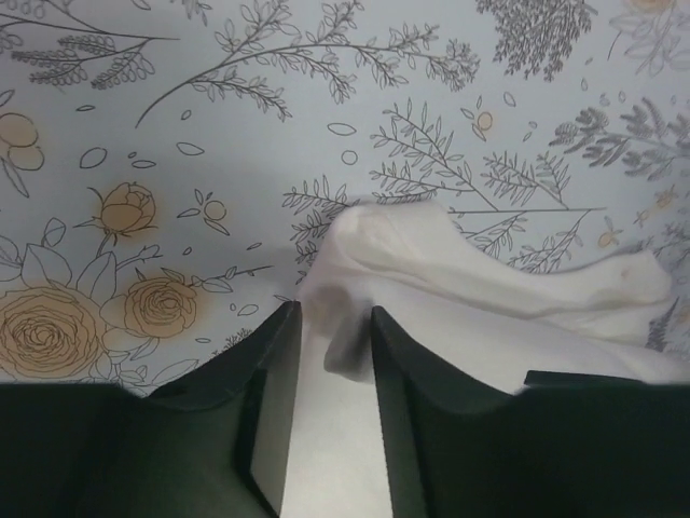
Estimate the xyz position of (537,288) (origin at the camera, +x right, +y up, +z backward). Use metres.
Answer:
(0.104, -0.013, -0.218)

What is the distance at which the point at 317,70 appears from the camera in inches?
5.89

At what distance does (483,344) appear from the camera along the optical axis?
0.190 m

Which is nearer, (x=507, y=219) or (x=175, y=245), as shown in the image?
(x=175, y=245)

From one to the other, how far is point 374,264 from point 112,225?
0.100m

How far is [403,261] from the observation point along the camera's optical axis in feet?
0.594

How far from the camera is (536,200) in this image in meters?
0.202

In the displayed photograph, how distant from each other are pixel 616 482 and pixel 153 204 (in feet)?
0.494

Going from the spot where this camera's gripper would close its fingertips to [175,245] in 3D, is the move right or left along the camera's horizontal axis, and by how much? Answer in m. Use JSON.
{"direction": "left", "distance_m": 0.058}

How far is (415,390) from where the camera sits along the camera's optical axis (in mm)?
76

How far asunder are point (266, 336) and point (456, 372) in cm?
4.8

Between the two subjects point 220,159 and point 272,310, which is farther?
point 272,310

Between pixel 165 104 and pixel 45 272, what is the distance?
7.2cm

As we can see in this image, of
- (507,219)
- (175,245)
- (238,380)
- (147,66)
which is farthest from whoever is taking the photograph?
(507,219)

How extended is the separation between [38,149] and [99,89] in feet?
0.090

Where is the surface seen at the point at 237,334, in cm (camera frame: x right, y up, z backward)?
(-4.1, -3.0, -17.7)

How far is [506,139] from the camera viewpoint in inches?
7.26

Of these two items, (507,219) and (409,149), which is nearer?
(409,149)

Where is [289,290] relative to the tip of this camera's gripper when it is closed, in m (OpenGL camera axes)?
(-0.018, 0.006, -0.028)

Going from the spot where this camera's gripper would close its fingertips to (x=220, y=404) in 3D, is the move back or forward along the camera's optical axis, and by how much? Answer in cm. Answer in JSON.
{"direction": "back", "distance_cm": 8.8}

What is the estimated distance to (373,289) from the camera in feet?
0.545

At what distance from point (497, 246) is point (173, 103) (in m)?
0.154

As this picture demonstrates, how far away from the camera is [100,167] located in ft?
0.456

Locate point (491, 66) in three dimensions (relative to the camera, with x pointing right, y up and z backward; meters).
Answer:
(0.063, 0.079, -0.170)

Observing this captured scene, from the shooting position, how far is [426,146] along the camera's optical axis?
0.173m

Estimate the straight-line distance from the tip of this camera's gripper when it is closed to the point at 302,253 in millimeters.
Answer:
35

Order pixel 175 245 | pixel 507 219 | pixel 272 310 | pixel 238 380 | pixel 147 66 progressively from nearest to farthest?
pixel 238 380 → pixel 147 66 → pixel 175 245 → pixel 272 310 → pixel 507 219
